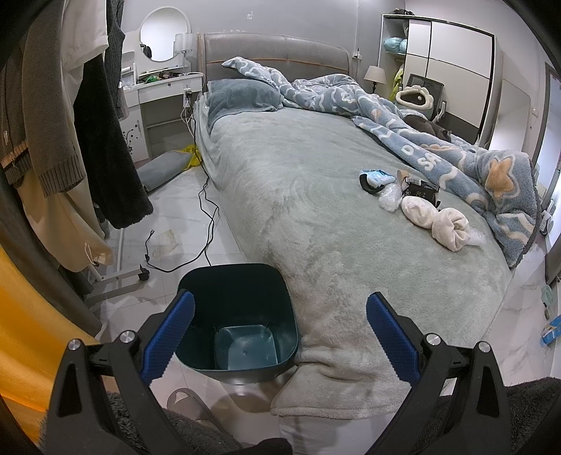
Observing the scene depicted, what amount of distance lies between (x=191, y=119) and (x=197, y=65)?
1.599 feet

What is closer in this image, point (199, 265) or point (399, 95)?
point (199, 265)

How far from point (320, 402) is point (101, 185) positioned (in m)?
0.662

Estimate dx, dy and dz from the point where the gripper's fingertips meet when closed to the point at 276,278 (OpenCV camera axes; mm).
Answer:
(-4, 61, 305)

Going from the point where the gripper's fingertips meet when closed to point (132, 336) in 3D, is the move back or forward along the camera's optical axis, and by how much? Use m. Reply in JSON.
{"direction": "back", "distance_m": 0.068}

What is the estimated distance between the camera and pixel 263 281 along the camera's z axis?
0.475 m

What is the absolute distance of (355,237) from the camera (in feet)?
0.961

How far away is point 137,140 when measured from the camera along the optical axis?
4.059ft

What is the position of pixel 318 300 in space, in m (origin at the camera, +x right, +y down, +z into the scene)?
(0.057, 0.099, 0.294)

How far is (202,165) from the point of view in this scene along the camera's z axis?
1.391m

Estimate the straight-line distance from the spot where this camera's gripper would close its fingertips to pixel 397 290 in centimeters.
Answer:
17.5

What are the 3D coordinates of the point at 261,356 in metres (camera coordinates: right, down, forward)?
(-0.050, 0.355, 0.537)

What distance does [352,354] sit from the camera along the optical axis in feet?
0.749

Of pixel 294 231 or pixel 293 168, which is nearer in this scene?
pixel 294 231

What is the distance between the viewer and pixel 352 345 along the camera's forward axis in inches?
9.25

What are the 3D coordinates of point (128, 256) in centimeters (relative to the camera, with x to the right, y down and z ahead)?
(-66.0, 10.9, 77.6)

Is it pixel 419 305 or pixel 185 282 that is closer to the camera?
pixel 419 305

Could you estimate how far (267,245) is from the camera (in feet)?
1.395

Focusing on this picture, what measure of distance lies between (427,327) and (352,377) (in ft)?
0.364

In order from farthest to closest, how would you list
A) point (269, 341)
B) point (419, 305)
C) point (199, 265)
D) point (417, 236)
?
point (199, 265), point (269, 341), point (417, 236), point (419, 305)

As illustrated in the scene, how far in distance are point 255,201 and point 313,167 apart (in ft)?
0.485

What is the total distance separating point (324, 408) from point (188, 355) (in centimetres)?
28.5

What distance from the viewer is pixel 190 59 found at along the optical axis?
118.1 centimetres

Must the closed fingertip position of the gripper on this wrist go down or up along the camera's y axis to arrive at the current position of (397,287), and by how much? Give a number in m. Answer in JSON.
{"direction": "down", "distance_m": 0.033}

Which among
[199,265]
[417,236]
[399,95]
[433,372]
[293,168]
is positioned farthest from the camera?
[399,95]

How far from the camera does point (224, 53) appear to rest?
120.8cm

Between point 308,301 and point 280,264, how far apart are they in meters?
0.099
